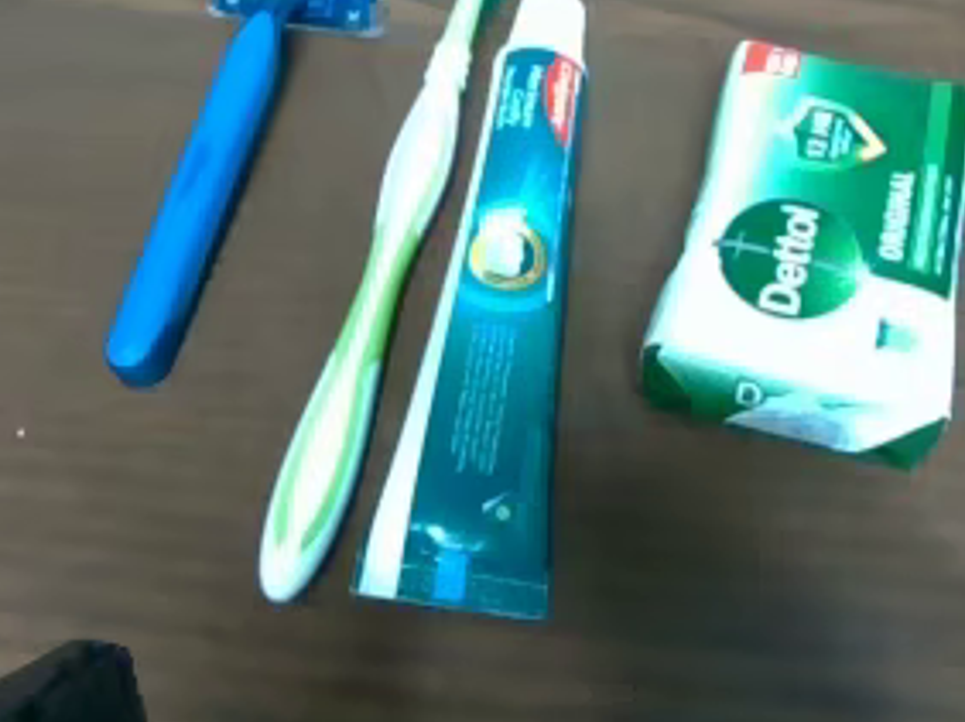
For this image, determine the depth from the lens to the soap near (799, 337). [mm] 203 millimetres
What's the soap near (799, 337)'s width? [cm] 5.2 centimetres
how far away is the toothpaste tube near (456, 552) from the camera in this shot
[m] 0.197 metres
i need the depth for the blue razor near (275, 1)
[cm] 27.4 centimetres
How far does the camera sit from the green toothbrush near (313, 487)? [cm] 20.2 centimetres
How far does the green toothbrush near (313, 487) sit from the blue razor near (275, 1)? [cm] 13.3 centimetres
